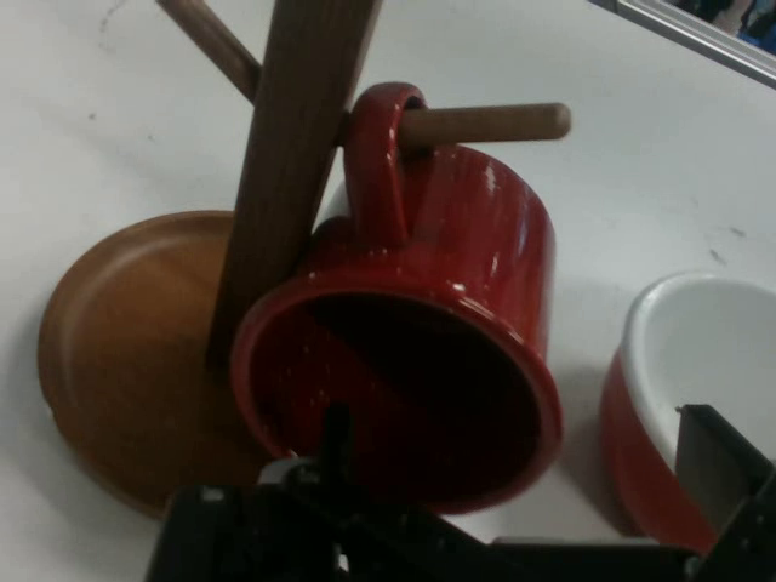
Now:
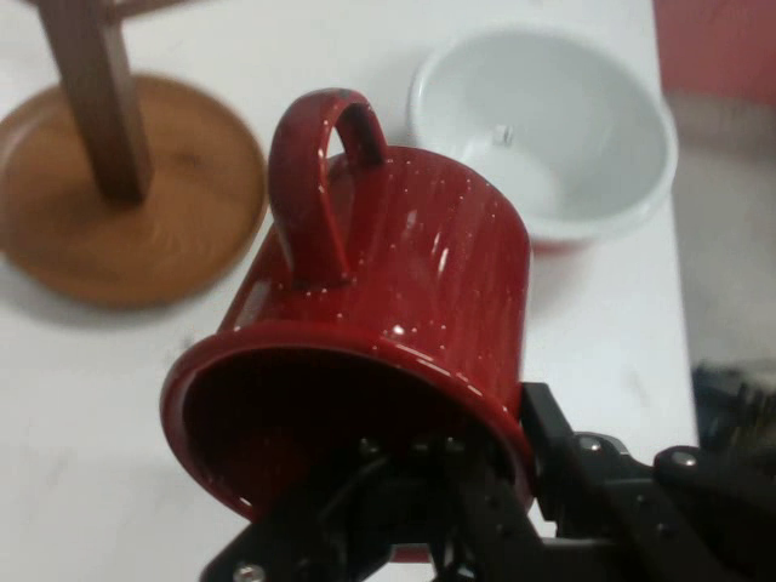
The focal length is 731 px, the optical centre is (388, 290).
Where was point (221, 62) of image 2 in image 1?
hidden
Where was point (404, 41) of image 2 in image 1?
[574, 275]
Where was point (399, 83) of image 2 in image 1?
[566, 318]
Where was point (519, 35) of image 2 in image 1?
[737, 302]
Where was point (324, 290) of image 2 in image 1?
moved
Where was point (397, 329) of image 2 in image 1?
moved
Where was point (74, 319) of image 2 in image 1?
[116, 520]
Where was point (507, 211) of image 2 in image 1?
moved
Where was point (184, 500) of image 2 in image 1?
out of view
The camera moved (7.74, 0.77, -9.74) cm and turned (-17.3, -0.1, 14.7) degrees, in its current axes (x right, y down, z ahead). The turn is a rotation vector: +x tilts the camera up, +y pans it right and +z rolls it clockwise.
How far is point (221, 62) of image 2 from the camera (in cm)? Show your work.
Match in image 1: hidden, so can't triangulate
Depth by eye ~ 47.1 cm
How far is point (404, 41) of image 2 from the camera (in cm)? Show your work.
Match in image 1: (574, 275)
Lens distortion: small
Without the rotation = (574, 275) rotated by (17.3, 0.1, -14.7) degrees = (547, -3)
Parallax in x = 547 - 404 = 143 px
Pixels from centre = 547 - 388 = 159 px
Depth = (focal length * move right - pixels from centre * move ahead) / parallax = (731 * 7.74 - 159 * (-9.74)) / 143 = (5657.94 - (-1548.66)) / 143 = 7206.6 / 143 = 50.4 cm
